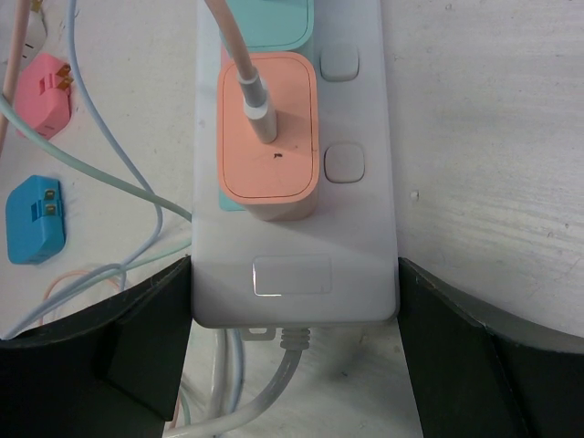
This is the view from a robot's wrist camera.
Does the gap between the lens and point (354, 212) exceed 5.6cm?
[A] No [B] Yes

B

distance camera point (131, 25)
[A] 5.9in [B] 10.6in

B

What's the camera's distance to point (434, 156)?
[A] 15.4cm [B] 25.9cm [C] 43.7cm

A

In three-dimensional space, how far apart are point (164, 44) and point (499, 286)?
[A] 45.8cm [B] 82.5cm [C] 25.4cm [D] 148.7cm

C

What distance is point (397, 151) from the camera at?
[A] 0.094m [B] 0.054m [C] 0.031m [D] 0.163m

D

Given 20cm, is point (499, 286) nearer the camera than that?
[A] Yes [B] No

A

